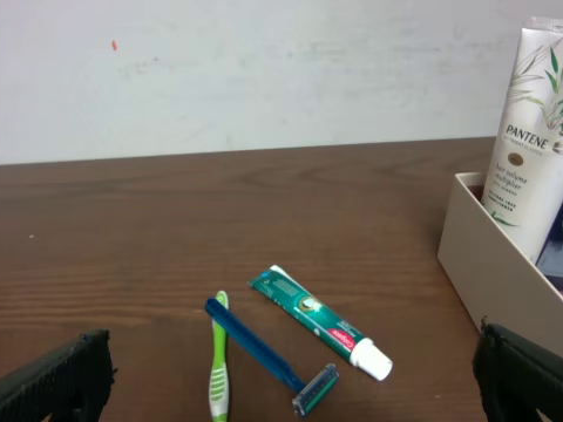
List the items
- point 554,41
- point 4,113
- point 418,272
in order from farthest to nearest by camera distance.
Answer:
1. point 4,113
2. point 418,272
3. point 554,41

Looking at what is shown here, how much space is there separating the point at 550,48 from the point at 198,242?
13.43 inches

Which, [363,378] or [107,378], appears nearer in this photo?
[107,378]

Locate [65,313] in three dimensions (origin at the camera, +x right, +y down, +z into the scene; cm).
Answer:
(-19.0, 9.0, 33.4)

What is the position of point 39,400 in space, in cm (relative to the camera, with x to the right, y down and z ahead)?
(-4.4, 3.4, 6.9)

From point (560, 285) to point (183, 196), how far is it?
1.367 ft

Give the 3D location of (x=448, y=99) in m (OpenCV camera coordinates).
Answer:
(0.258, -0.173, 0.582)

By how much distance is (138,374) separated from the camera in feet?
0.91

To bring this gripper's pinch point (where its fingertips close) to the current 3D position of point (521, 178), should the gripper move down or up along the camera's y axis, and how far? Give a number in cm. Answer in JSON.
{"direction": "up", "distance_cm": 5.6}

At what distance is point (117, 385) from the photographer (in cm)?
27.2

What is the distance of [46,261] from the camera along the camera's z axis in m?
0.40

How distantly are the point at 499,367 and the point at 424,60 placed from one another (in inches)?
21.80

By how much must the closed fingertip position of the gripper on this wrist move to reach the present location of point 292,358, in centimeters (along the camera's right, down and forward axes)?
(0.8, 7.6, 18.8)

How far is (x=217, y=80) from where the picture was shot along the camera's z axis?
55.5cm

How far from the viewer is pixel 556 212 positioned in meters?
0.27

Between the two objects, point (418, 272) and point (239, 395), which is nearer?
point (239, 395)

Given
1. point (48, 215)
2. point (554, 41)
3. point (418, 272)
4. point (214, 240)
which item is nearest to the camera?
point (554, 41)

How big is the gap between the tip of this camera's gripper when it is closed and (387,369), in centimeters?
19.5

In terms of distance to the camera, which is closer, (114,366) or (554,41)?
(554,41)

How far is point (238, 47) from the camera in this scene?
53.1cm

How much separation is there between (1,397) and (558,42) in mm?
301

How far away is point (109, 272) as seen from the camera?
379 millimetres

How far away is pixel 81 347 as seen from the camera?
8.3cm

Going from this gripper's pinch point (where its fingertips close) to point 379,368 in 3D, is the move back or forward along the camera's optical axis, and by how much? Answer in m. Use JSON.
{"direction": "forward", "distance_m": 0.164}

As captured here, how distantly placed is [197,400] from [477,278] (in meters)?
0.22

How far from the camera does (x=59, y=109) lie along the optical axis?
0.57m

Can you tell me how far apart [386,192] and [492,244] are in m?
0.23
